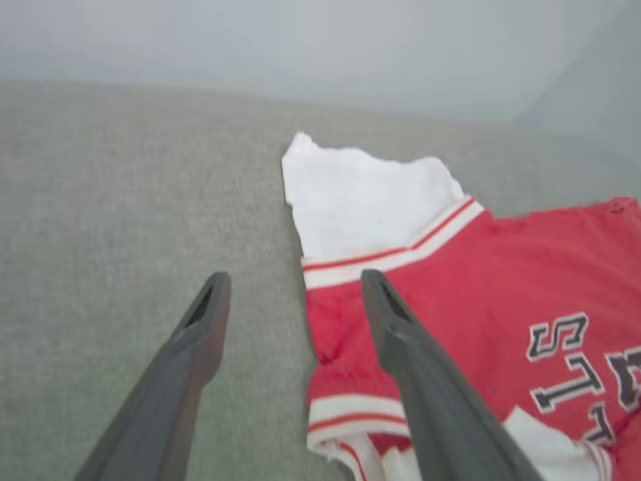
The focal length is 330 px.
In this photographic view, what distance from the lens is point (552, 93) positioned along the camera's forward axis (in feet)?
2.100

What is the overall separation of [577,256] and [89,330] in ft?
1.220

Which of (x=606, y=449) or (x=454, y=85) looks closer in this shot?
(x=606, y=449)

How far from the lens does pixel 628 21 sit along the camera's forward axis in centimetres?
53.7

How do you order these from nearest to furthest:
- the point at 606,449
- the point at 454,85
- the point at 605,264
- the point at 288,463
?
1. the point at 288,463
2. the point at 606,449
3. the point at 605,264
4. the point at 454,85

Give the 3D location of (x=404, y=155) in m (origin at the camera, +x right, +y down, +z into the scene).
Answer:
(0.079, -0.081, 0.316)

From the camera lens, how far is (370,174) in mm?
272

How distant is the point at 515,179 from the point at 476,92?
1.020 feet

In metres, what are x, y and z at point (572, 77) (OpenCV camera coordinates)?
(0.466, -0.302, 0.618)

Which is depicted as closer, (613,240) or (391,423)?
(391,423)

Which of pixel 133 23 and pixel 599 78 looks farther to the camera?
pixel 599 78

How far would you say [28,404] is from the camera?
0.132 m

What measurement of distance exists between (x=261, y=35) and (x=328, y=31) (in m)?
0.086

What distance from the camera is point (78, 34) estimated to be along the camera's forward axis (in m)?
0.314

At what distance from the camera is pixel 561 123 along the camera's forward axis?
720mm

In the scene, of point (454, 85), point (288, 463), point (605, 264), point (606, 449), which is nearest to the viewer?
point (288, 463)

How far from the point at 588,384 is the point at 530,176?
22.1 centimetres

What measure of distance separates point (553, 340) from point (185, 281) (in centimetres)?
25.5

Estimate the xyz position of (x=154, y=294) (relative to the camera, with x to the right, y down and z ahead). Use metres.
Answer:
(-0.089, 0.028, 0.172)

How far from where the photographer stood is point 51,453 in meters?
0.127

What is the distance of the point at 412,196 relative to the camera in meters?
0.272

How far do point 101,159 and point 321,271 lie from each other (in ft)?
0.536

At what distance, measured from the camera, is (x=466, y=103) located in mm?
603
